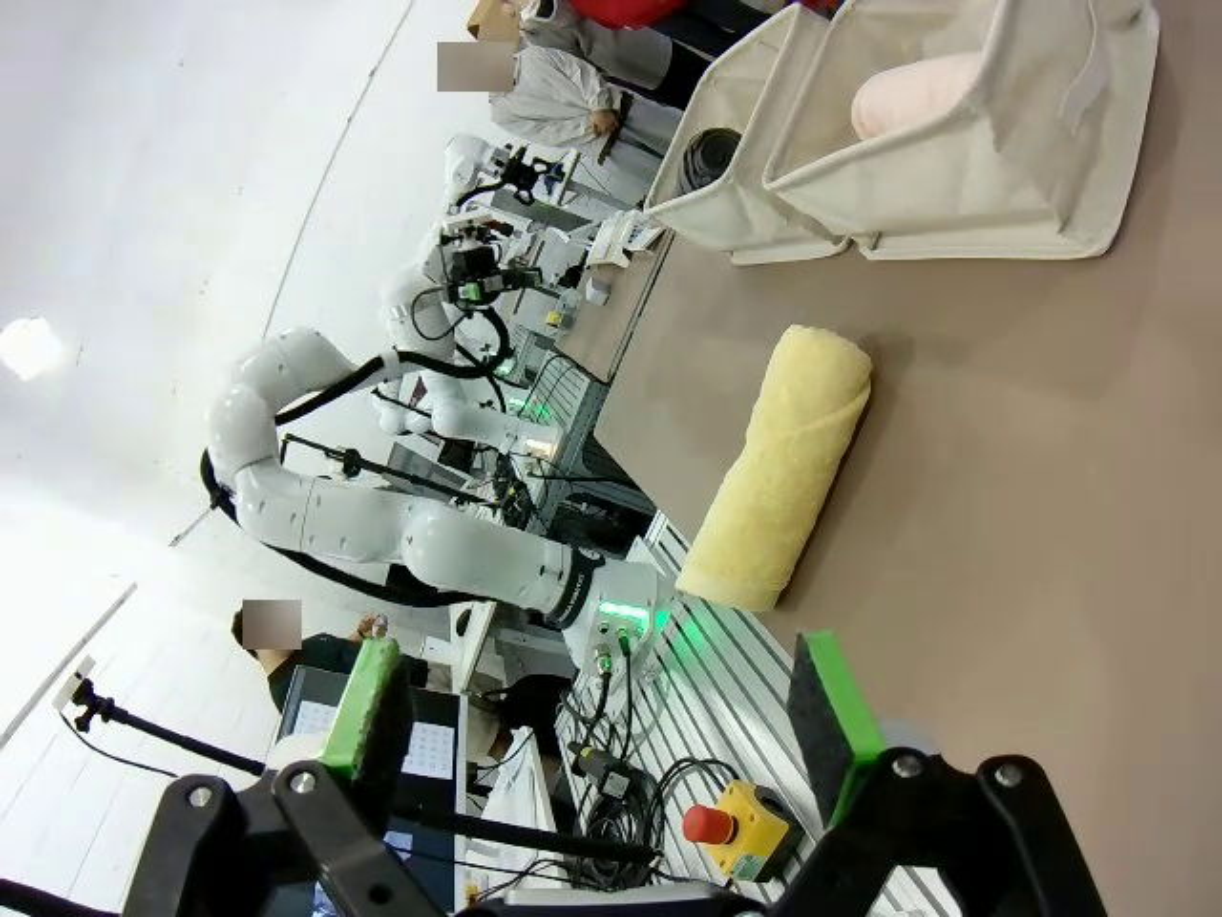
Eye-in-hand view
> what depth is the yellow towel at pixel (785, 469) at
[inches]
About 19.0 inches from the camera.
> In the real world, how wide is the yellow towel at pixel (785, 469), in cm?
Just about 7.2 centimetres.
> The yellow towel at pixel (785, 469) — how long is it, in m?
0.212 metres.
